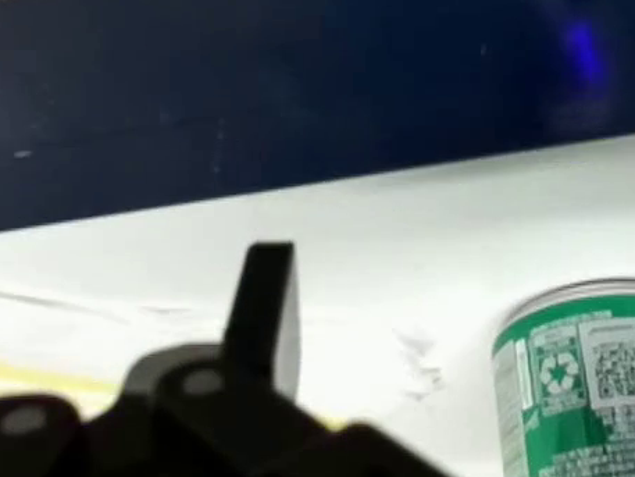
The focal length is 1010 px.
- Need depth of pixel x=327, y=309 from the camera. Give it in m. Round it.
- around 0.25 m
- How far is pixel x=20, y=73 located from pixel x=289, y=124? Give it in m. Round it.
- around 0.07 m
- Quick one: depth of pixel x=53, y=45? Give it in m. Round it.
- around 0.25 m
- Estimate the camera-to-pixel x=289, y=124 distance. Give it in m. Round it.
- around 0.21 m
